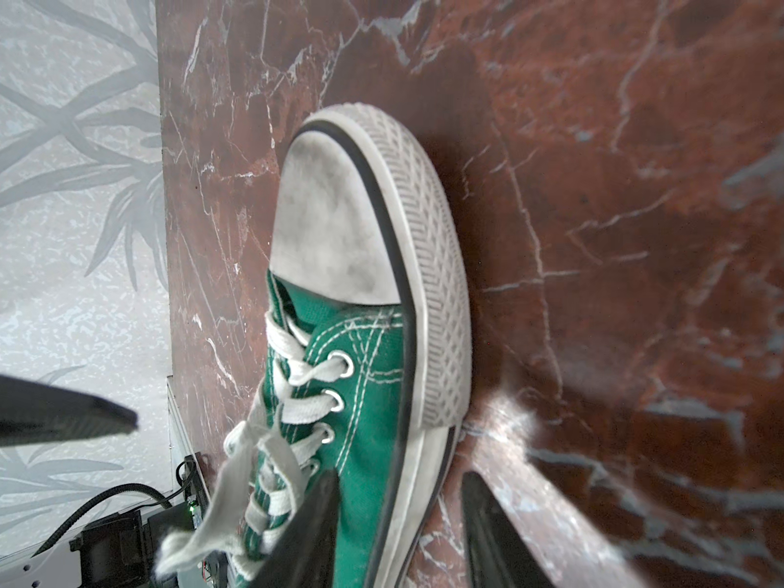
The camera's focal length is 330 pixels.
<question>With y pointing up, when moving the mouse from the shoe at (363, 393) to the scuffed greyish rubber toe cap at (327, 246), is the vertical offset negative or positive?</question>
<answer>Positive</answer>
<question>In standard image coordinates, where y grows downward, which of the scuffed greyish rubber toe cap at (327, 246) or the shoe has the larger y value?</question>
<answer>The shoe</answer>
